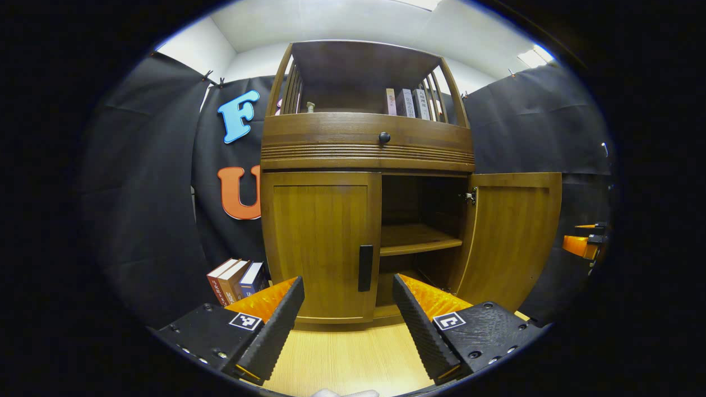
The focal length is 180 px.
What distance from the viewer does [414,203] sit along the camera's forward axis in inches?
28.96

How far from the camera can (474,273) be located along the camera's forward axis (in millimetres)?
362

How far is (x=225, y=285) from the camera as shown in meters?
0.346

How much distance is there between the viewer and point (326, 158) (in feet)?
1.197

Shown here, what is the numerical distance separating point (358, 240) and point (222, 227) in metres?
0.768

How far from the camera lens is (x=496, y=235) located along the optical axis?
30.5 centimetres

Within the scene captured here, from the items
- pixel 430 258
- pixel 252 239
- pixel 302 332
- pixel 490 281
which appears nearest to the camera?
pixel 490 281

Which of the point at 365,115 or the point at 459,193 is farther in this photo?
the point at 459,193

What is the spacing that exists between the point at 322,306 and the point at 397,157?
48.0cm

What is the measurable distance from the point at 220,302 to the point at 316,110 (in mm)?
940

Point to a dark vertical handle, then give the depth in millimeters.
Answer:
[365,267], 386 millimeters

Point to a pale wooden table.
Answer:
(349, 360)

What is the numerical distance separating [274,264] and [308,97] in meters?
0.787

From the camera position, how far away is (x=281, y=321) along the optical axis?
79mm

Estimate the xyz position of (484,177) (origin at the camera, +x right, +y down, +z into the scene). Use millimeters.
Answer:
(321, -59, 349)

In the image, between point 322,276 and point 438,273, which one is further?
point 438,273

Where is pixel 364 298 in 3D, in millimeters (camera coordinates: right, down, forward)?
(31, 305, 415)

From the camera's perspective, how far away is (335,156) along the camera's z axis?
1.206 ft

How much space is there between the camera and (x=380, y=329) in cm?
46.6

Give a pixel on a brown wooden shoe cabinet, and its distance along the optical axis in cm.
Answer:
(366, 147), 37.5 cm
